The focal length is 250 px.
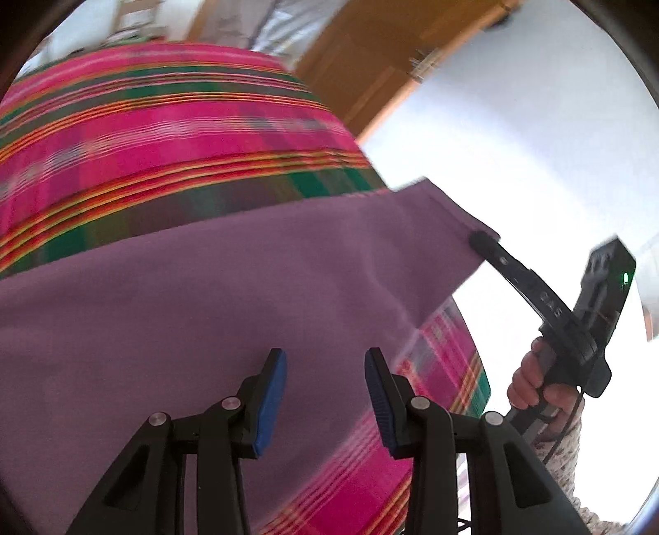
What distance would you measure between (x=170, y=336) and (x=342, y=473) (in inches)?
4.84

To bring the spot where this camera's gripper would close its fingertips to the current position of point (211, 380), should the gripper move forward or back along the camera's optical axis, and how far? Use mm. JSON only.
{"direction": "back", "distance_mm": 28}

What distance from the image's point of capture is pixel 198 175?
6.09 inches

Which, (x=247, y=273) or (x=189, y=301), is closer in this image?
(x=189, y=301)

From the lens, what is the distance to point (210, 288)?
0.383ft

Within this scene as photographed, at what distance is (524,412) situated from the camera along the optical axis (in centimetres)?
15.1

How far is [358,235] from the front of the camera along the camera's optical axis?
0.627 ft

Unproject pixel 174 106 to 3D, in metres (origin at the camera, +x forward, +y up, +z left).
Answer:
(0.168, 0.181, 0.152)

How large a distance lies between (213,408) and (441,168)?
1278 millimetres

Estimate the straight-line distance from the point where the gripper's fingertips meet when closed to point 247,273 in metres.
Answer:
0.060

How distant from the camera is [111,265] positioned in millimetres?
87

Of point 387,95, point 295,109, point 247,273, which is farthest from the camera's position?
point 387,95

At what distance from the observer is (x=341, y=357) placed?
0.146m

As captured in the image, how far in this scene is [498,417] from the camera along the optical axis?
0.202 ft

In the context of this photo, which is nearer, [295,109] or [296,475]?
[296,475]

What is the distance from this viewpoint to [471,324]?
3.594ft

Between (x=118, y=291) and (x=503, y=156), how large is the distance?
1270 millimetres

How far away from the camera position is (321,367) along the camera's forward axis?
13.8 cm

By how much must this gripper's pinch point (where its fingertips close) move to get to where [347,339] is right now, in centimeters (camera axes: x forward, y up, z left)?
(2.2, 0.3, -1.3)

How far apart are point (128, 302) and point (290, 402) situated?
96 millimetres

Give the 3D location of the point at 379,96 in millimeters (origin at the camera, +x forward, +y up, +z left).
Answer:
(814, 800, -219)

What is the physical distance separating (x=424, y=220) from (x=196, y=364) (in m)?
0.214

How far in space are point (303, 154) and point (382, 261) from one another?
0.460 ft

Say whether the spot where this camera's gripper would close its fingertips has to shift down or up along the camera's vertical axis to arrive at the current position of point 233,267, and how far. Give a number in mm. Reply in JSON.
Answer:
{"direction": "up", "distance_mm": 45}

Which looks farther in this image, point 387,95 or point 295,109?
point 387,95

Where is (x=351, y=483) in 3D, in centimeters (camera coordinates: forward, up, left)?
(12.1, -12.1, -1.5)

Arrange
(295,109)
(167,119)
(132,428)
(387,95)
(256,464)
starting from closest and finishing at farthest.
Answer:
(132,428)
(256,464)
(167,119)
(295,109)
(387,95)
